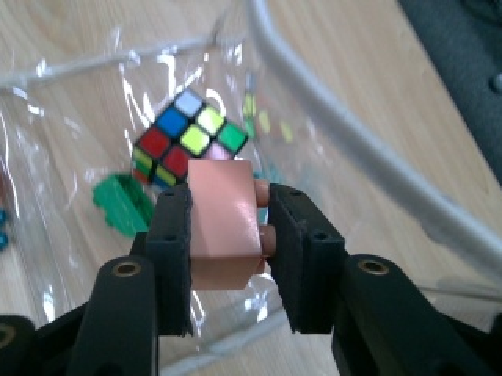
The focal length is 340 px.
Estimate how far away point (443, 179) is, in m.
0.33
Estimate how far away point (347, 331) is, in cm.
6.8
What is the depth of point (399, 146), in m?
0.33
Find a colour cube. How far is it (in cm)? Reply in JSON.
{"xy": [192, 133], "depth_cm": 21.9}
